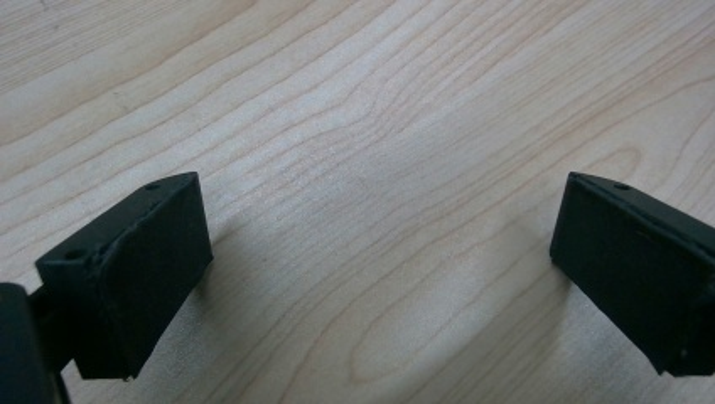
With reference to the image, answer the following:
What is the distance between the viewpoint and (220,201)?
3.99 inches

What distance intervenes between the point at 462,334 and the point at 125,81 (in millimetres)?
125

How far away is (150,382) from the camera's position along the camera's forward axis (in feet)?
0.28

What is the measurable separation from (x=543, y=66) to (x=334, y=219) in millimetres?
87

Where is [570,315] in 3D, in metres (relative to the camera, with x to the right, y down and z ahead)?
(0.054, 0.029, 0.091)

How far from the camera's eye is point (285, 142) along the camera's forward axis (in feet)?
0.36

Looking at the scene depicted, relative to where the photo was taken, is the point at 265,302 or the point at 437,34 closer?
the point at 265,302

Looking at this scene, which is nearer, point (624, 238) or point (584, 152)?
point (624, 238)

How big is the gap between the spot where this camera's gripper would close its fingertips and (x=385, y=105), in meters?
0.04

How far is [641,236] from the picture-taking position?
6.4 centimetres

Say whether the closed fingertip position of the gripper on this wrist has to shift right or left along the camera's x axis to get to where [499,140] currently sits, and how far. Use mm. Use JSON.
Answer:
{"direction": "right", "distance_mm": 33}

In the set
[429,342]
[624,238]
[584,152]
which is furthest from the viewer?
[584,152]

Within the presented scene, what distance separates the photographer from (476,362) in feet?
0.28

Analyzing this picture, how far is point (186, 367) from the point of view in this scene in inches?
3.37

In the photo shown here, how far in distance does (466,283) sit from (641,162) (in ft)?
0.22

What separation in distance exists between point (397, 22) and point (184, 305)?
111 millimetres

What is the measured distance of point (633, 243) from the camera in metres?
0.07

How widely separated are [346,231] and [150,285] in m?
0.05

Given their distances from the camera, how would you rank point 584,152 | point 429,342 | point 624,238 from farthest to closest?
point 584,152
point 429,342
point 624,238

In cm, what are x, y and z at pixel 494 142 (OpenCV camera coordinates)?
(4.2, -1.8, 10.9)

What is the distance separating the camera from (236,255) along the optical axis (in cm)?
9.6

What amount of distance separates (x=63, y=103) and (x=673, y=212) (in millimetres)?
159

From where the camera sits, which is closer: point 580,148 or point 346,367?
point 346,367

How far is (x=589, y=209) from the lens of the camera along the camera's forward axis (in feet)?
0.25

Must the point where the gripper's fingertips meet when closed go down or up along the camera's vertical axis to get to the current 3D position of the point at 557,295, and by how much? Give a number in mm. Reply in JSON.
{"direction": "down", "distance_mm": 18}

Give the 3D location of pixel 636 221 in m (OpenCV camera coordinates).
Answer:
(0.051, 0.004, 0.065)

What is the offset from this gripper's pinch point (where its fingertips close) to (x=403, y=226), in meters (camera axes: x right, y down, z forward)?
(0.002, 0.000, -0.013)
